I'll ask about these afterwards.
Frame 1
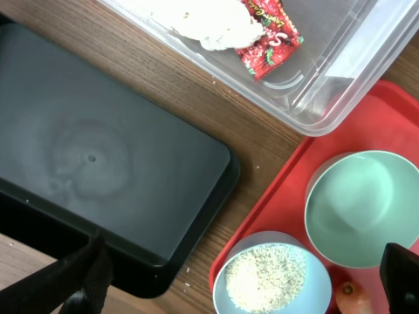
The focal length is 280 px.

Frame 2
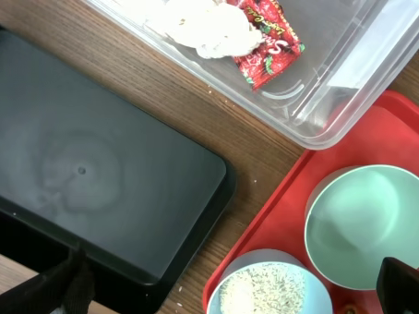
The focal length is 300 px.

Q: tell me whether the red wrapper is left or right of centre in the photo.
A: right
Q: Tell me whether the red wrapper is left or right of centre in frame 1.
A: right
